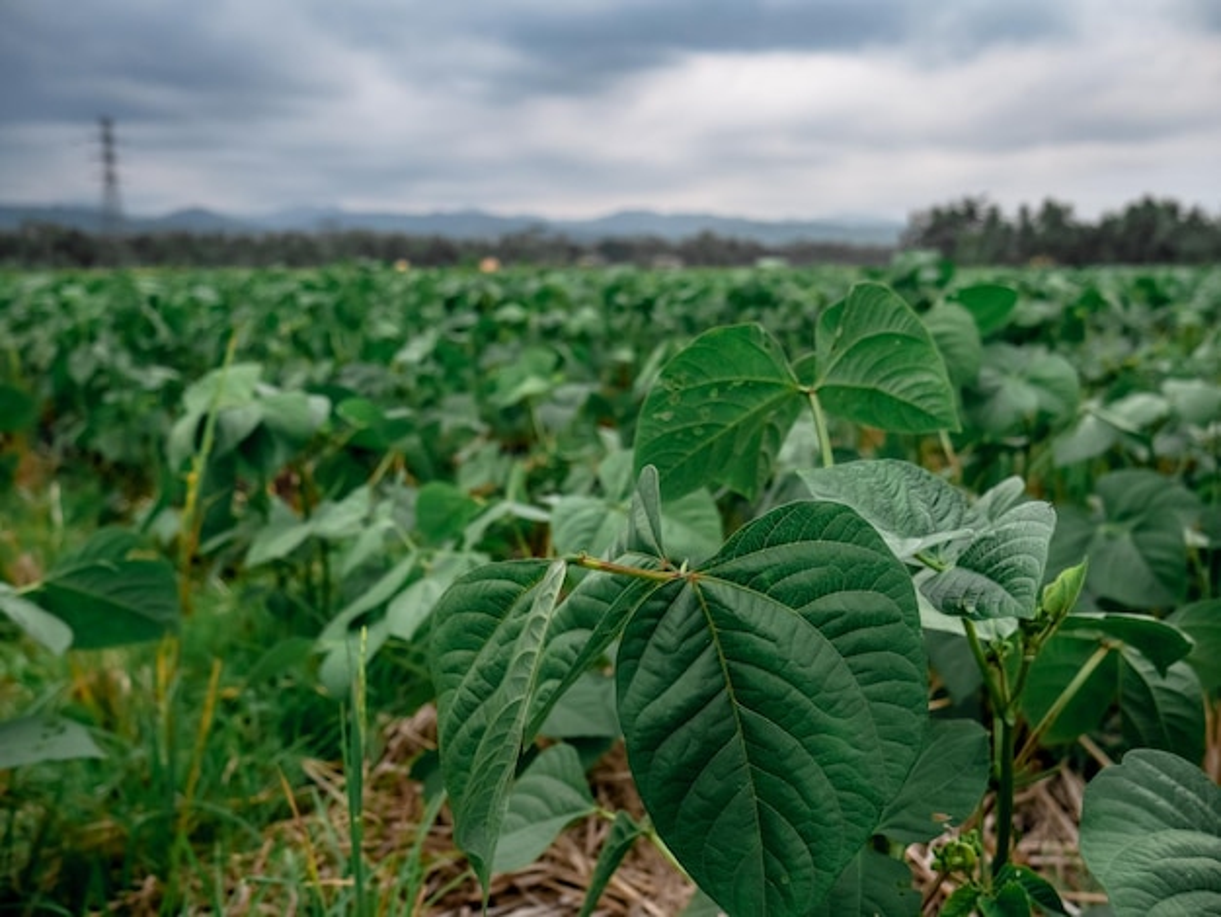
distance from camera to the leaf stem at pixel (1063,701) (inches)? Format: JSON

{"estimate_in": 22.1}

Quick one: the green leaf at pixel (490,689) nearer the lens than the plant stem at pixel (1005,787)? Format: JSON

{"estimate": true}

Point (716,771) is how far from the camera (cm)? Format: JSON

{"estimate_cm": 43.0}

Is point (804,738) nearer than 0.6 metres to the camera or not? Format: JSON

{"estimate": true}

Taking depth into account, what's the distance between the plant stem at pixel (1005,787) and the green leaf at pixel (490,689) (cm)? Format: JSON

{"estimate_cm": 18.2}

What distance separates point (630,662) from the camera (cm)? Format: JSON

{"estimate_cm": 43.5}

